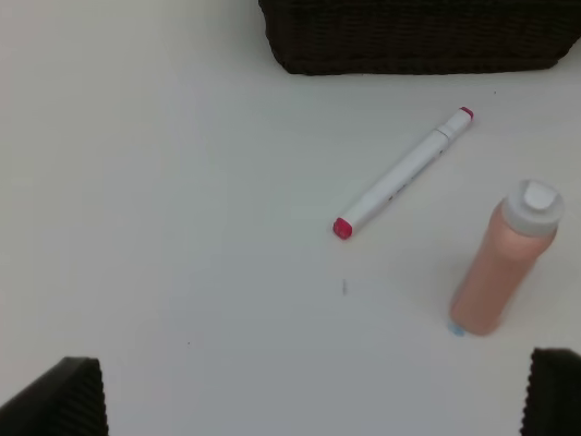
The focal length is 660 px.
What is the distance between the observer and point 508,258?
13.04 inches

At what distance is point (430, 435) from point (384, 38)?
0.885ft

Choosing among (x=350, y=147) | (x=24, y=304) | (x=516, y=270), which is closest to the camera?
(x=516, y=270)

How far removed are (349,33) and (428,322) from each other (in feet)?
0.677

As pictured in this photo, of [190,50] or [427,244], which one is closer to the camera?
[427,244]

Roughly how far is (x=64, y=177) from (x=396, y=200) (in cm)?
22.5

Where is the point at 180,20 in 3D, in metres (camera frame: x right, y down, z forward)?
(-0.088, -0.158, 0.531)

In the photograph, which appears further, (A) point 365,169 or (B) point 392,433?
(A) point 365,169

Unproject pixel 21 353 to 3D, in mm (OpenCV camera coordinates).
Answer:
(-156, 79, 390)

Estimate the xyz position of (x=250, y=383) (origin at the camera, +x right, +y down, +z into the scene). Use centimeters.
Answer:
(-2.3, 9.6, 38.7)

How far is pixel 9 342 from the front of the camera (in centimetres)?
39.2

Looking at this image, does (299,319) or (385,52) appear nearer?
(299,319)

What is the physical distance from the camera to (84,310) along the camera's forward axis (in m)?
0.403

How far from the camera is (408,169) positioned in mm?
454

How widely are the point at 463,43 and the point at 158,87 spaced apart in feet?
0.745

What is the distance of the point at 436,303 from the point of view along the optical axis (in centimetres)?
41.6

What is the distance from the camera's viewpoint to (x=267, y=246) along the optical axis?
1.409ft

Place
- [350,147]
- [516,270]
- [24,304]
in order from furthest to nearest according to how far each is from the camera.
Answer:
[350,147] → [24,304] → [516,270]

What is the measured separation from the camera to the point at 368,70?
1.651 feet

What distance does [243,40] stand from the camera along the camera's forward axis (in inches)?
20.52

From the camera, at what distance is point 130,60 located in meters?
0.506

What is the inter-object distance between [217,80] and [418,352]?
24.9 cm

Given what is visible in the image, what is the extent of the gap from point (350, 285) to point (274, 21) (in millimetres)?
186
